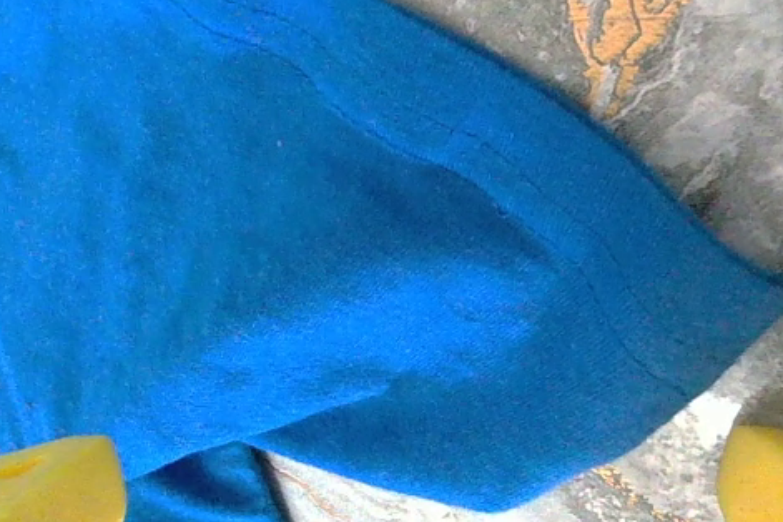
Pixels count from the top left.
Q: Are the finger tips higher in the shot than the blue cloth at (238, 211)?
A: No.
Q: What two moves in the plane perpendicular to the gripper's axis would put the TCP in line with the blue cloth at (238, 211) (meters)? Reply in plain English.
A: To center the blue cloth at (238, 211) on the tool axis, the gripper moves 0.033 m left and 0.022 m up.
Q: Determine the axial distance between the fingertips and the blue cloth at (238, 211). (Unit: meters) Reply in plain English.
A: For the fingertips to be even with the blue cloth at (238, 211), the arm must advance 0.038 m.
